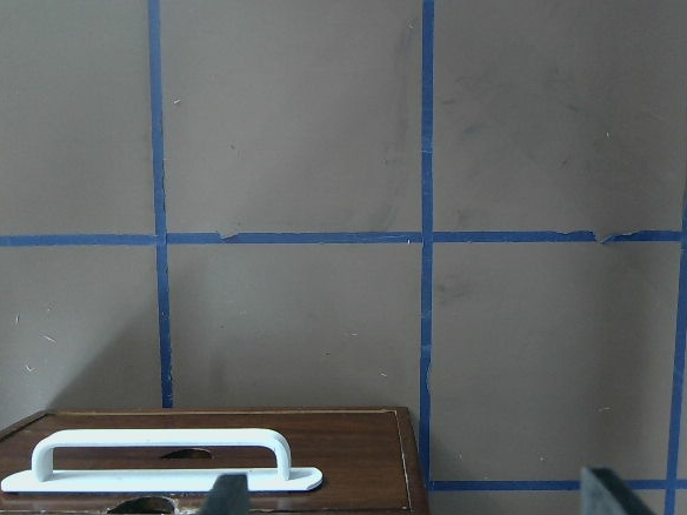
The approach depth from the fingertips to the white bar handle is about 0.182 m.
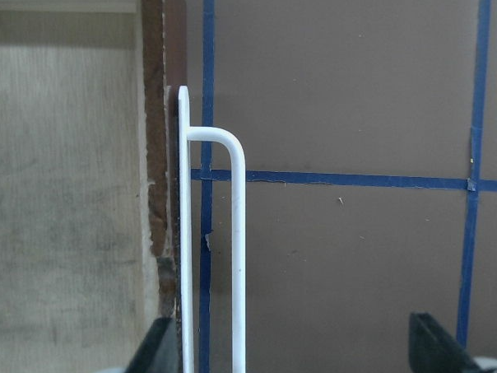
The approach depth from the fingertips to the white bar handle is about 0.042 m.
